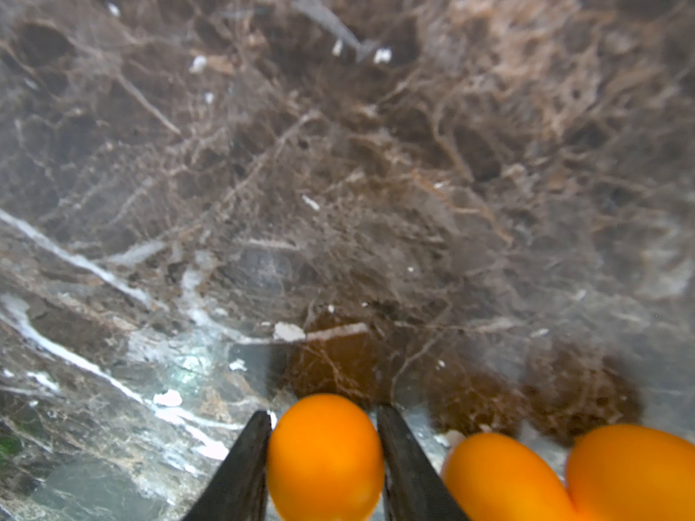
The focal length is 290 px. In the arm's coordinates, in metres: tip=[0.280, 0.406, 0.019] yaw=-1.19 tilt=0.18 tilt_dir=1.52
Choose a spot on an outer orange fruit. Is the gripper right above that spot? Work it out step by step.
Outer orange fruit: at (325, 463)
Going straight down, the gripper lands at: (327, 426)
Error right in the image ≈ 0.003 m
Error up in the image ≈ 0.011 m (measured in the arm's xy plane; from this camera angle, the point appears below the landing spot)
Image right, in the arm's axes = (cos(yaw), sin(yaw)) = (cos(-1.19), sin(-1.19)) = (0.372, -0.928)
Image up, in the arm's axes = (-sin(yaw), cos(yaw)) = (0.928, 0.372)
Move = error right · image right + error up · image up = 0.003 · (0.372, -0.928) + 0.011 · (0.928, 0.372) = (0.011, 0.001) m
Goal = tip + move = (0.280, 0.406) + (0.011, 0.001) = (0.291, 0.407) m
Length of the move = √(0.011² + 0.001²) = 0.011 m
Lined up (within 0.02 m)? 0.011 < 0.02, so yes
